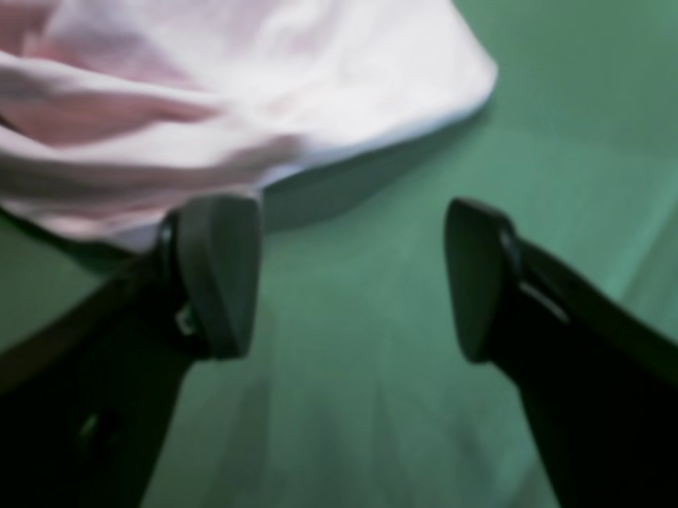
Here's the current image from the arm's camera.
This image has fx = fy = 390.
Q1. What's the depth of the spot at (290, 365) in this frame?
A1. around 8.0 inches

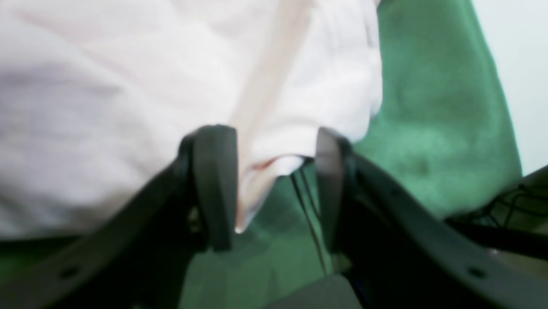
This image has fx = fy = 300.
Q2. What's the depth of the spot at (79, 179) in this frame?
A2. around 6.4 inches

